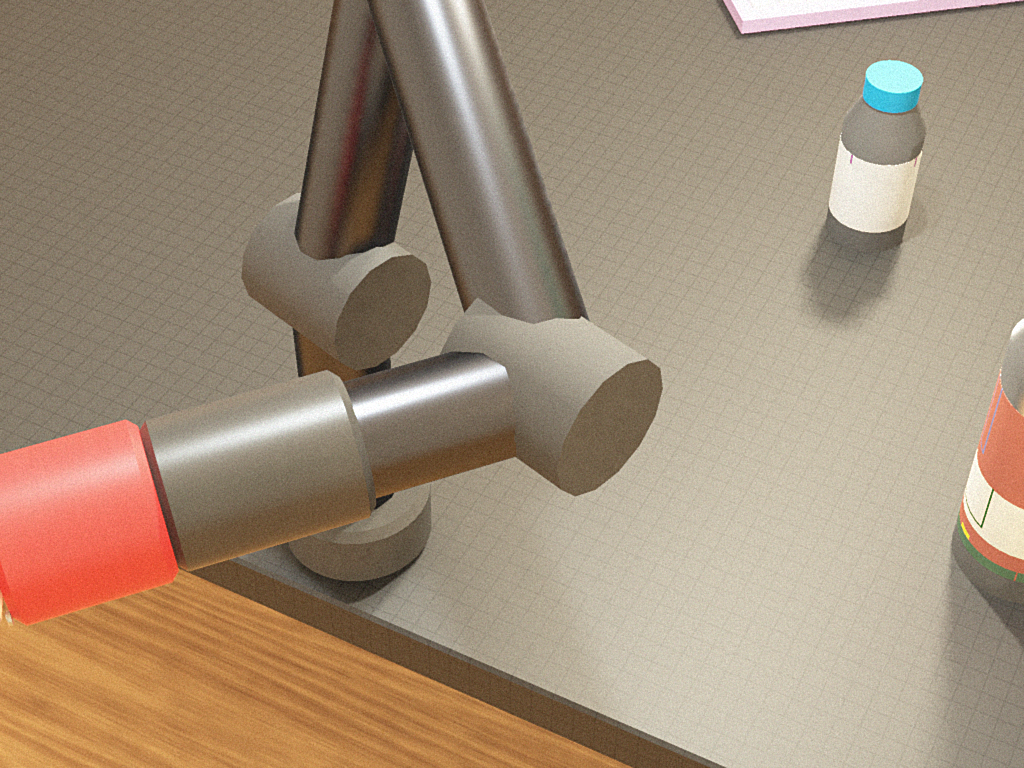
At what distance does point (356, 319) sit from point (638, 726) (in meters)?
0.221

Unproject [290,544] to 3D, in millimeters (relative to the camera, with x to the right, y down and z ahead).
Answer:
(-105, 76, 803)

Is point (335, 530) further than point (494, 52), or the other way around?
point (335, 530)

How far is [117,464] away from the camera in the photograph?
53.4cm

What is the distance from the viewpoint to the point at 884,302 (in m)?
0.938

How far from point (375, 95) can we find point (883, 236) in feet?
1.361

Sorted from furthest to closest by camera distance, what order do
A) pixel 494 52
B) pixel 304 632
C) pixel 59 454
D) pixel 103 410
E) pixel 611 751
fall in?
pixel 304 632, pixel 103 410, pixel 611 751, pixel 494 52, pixel 59 454

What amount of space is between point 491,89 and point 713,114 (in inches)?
19.29

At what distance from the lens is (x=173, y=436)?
1.782 feet

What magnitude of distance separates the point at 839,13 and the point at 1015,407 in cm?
48.1

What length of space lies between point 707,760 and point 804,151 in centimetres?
44.2

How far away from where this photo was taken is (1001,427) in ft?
2.419

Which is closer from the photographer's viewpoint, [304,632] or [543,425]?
[543,425]

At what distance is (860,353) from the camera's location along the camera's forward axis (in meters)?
0.909

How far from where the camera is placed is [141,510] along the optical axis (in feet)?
1.743

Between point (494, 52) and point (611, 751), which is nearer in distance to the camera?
point (494, 52)

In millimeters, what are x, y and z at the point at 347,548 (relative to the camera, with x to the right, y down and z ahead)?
(-76, 76, 776)

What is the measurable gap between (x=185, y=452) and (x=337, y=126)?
6.65 inches

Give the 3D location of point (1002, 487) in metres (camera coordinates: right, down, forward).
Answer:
(0.218, 0.046, 0.751)

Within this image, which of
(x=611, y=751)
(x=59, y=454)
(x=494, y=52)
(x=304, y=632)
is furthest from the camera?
(x=304, y=632)

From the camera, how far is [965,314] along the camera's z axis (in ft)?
3.057

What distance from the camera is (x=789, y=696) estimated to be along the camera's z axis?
75.3cm

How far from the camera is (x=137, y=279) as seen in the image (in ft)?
3.114
